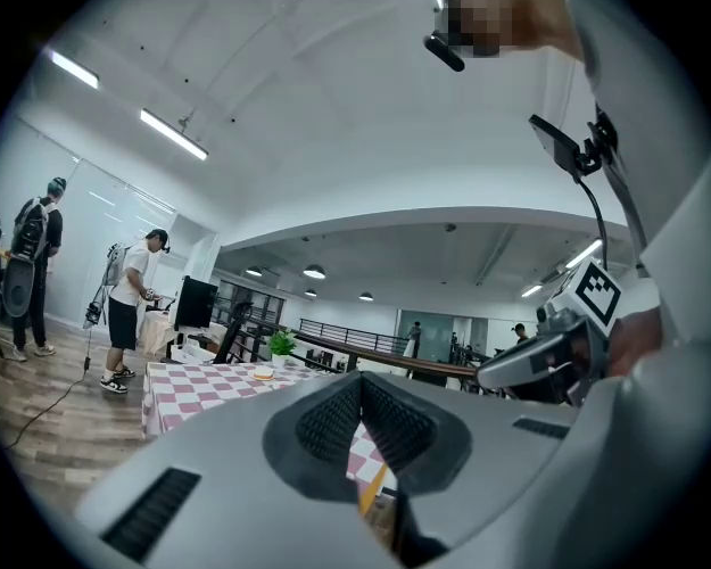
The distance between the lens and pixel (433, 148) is 56.7 inches.
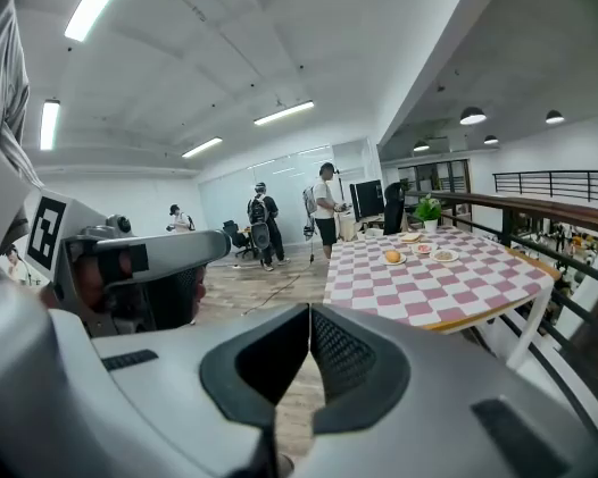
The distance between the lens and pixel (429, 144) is 161.7 inches.
